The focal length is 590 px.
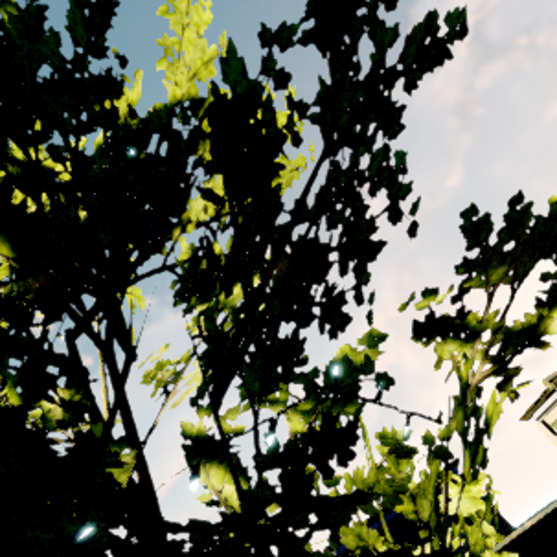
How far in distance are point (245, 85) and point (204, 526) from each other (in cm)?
194

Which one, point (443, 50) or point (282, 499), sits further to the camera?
point (443, 50)

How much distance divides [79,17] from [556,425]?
160 feet

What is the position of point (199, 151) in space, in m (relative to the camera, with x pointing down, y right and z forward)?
(-1.37, -0.88, 6.23)

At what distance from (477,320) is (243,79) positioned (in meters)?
3.73

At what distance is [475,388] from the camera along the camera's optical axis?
16.9ft

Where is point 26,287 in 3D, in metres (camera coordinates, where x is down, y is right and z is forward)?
(0.07, -2.13, 4.65)

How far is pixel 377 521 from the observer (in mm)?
41900

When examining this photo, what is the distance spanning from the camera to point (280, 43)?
8.38ft

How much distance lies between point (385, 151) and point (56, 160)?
2865mm

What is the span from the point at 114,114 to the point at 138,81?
1637mm

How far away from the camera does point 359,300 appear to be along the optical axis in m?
4.05

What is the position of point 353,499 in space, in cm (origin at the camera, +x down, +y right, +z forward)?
(91, 29, 255)

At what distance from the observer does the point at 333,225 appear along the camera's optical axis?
316cm

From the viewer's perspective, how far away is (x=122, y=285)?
5820 mm

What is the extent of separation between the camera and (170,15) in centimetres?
536

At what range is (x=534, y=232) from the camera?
18.0 ft

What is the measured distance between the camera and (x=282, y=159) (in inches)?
298

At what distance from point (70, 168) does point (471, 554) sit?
4.98 metres
